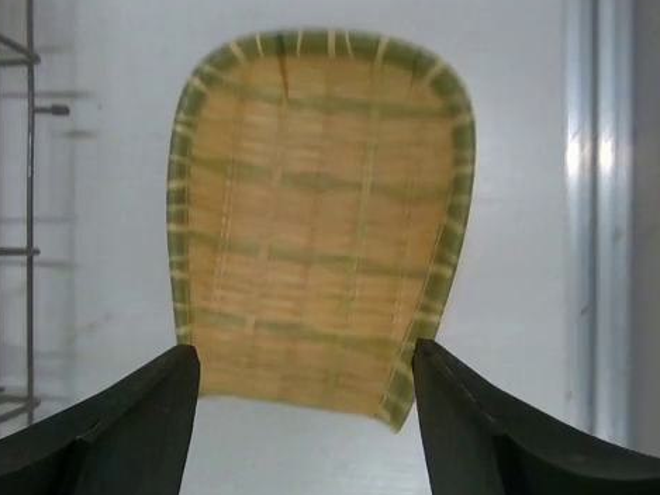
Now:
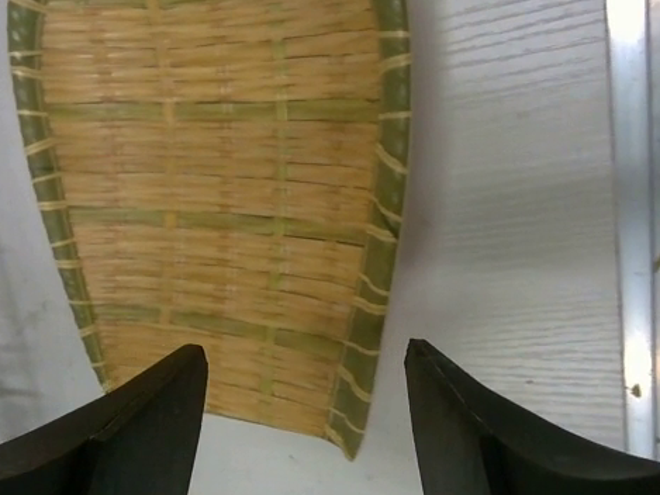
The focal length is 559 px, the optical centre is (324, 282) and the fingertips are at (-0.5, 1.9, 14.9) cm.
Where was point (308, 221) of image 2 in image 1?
[377, 262]
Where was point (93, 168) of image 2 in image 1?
[212, 206]
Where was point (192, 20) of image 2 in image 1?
[311, 121]
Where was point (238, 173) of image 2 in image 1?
[324, 226]
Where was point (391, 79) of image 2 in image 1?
[461, 177]
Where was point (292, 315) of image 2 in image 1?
[358, 326]
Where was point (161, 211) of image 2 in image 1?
[257, 245]
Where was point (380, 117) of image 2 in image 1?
[449, 198]
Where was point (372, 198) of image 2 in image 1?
[435, 247]
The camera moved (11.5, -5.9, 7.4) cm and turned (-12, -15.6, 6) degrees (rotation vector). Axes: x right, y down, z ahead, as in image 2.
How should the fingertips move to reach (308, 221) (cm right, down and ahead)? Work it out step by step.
Match in image 1: (377, 262)
Lens distortion: small
Corrected for the turn = (377, 262) rotated by (12, 15.6, -6) degrees = (534, 121)
Parallax in x = 534 - 308 = 226 px
Pixels from centre = 534 - 324 = 210 px
Depth = (focal length × move right - pixels from centre × move ahead) / parallax = (559 × 11.5 - 210 × 7.4) / 226 = (6428.5 - 1554) / 226 = 4874.5 / 226 = 21.6 cm
Right of the camera = (x - centre x) × depth / focal length = (308 - 324) × 21.6 / 559 = -0.6 cm
Down from the camera = (y - centre y) × depth / focal length = (221 - 282) × 21.6 / 559 = -2.4 cm
From the fingertips = (right, down, depth) - fingertips = (-0.6, -2.4, 21.6) - (-0.5, 1.9, 14.9) = (-0.1, -4.3, 6.7) cm
Between the fingers? no
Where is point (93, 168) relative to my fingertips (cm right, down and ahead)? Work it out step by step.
Match in image 1: (212, 206)
Lens distortion: small
Corrected for the turn = (212, 206) rotated by (12, 15.6, -6) degrees = (350, 88)
Parallax in x = 350 - 93 = 257 px
Pixels from centre = 350 - 324 = 26 px
Depth = (focal length × move right - pixels from centre × move ahead) / parallax = (559 × 11.5 - 26 × 7.4) / 257 = (6428.5 - 192.4) / 257 = 6236.1 / 257 = 24.3 cm
Right of the camera ≈ -10.2 cm
Down from the camera ≈ -5.0 cm
From the fingertips = (right, down, depth) - fingertips = (-10.2, -5.0, 24.3) - (-0.5, 1.9, 14.9) = (-9.7, -6.9, 9.4) cm
Between the fingers? no
